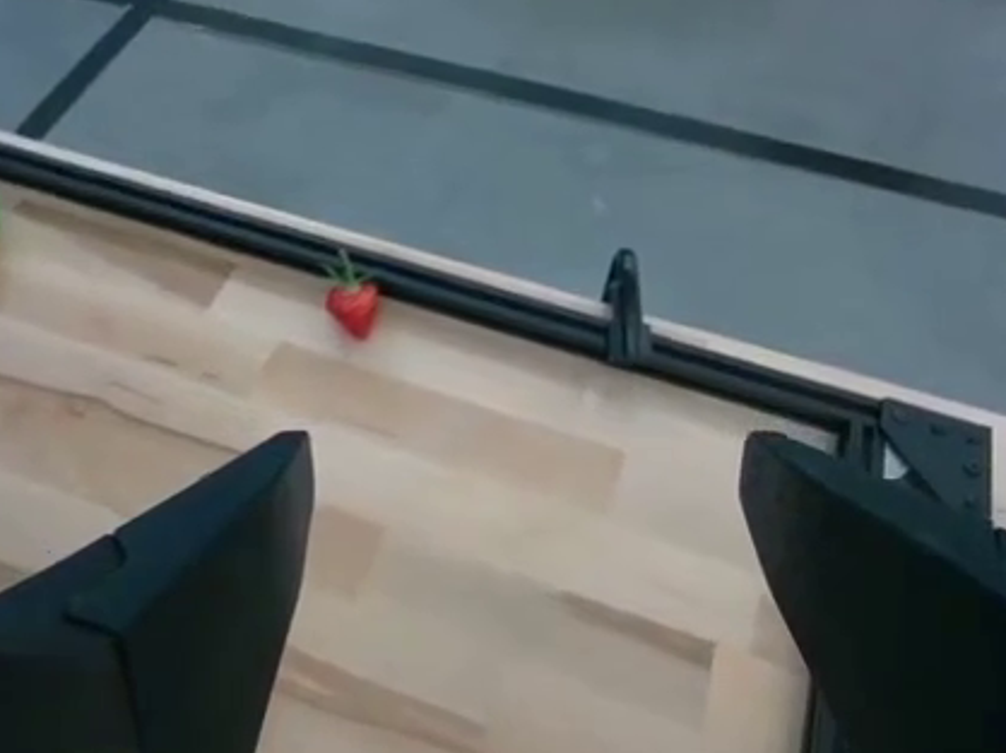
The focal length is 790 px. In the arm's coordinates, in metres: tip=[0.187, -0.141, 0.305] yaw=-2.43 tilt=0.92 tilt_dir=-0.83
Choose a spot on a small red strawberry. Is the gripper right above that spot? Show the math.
Small red strawberry: at (352, 297)
Where the gripper would land: (517, 721)
Offset right in the image ~ -0.097 m
Offset up in the image ~ 0.230 m
Image right, in the arm's axes = (cos(yaw), sin(yaw)) = (cos(-2.43), sin(-2.43)) = (-0.757, -0.653)
Image up, in the arm's axes = (-sin(yaw), cos(yaw)) = (0.653, -0.757)
Move = offset right * image right + offset up * image up = -0.097 * (-0.757, -0.653) + 0.230 * (0.653, -0.757) = (0.224, -0.111) m
New position = tip + move = (0.187, -0.141) + (0.224, -0.111) = (0.411, -0.252) m
Length of the move = sqrt(0.224**2 + (-0.111)**2) = 0.250 m
Lined up (within 0.02 m)? 0.250 >= 0.02, so no
